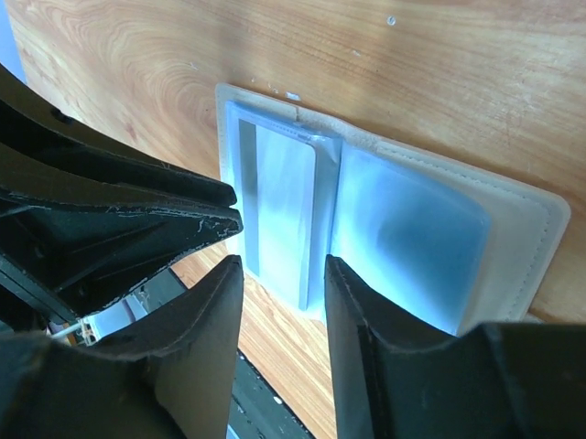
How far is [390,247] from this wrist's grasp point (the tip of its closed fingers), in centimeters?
4.7

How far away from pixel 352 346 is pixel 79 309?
0.420ft

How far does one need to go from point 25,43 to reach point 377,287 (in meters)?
0.546

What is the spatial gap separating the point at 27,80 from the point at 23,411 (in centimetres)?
65.3

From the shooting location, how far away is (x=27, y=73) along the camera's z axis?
0.521 meters

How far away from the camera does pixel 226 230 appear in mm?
176

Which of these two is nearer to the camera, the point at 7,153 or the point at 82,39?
the point at 7,153

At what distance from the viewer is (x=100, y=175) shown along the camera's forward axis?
0.152 meters

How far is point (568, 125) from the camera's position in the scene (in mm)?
98

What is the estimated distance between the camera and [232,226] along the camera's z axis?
176 mm

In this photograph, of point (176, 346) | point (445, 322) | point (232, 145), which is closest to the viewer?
point (176, 346)

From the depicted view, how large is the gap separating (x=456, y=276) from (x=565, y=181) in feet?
0.147

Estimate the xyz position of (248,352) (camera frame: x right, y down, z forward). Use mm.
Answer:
(-34, 101, 297)

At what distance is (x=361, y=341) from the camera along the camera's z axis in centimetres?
7.5

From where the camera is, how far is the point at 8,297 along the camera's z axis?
14.5cm

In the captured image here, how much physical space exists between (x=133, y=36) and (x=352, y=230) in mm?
202

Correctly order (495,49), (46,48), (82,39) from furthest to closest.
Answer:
(46,48), (82,39), (495,49)

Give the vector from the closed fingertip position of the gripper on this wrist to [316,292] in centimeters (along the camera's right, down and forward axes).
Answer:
(2.1, 1.9, 4.5)

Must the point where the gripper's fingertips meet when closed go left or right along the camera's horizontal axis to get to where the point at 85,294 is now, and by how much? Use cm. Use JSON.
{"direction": "left", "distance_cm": 7.9}

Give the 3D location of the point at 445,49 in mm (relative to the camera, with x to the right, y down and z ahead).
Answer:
(44, -49, 113)

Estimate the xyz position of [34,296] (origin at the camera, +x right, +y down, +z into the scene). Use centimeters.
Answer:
(-9.7, 2.9, 14.3)

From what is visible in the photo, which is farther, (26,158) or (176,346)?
(26,158)

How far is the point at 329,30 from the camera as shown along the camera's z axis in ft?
0.458

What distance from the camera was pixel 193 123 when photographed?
236mm

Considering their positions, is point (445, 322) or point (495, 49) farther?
point (445, 322)

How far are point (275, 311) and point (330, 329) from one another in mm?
127

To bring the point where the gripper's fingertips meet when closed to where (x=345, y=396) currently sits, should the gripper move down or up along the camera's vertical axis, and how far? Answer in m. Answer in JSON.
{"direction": "down", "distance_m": 0.026}
